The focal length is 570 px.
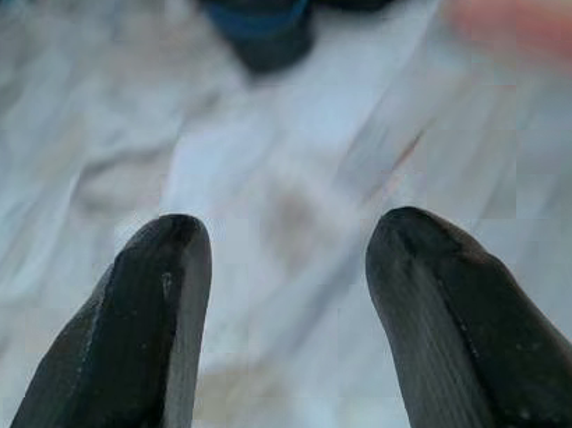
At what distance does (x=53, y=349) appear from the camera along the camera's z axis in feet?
0.23

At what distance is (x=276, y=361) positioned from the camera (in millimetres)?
954

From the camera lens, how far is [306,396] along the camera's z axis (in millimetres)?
904

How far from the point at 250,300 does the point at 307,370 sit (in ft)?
0.60

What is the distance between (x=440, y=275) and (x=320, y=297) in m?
0.92

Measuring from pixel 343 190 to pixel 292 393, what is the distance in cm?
40.6

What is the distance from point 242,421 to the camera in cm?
91.7

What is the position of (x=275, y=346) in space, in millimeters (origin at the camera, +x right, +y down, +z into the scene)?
(-20, 226, 971)

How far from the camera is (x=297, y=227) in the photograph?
110.6cm

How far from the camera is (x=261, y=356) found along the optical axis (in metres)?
0.97

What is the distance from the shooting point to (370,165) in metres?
1.14

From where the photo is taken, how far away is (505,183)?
995 mm

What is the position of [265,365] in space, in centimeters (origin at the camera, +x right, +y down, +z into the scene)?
(-3.6, 25.6, 95.7)

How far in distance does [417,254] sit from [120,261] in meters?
0.04

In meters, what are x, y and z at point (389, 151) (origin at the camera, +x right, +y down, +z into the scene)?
(0.205, -0.125, 1.137)

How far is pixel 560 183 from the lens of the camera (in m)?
0.96
